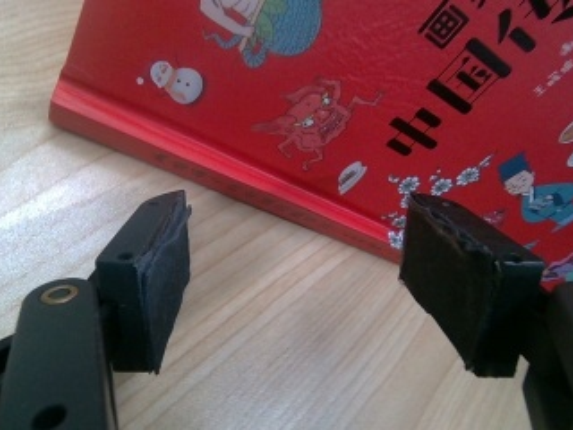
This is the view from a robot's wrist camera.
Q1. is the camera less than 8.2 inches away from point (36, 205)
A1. yep

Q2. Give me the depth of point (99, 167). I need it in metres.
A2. I'd say 0.104 metres.

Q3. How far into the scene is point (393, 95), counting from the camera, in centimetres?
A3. Maybe 10.1 centimetres.

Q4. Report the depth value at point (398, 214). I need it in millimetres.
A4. The camera is 140 millimetres from point (398, 214).

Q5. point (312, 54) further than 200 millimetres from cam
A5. nope

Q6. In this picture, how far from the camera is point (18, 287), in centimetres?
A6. I'd say 8.4 centimetres.

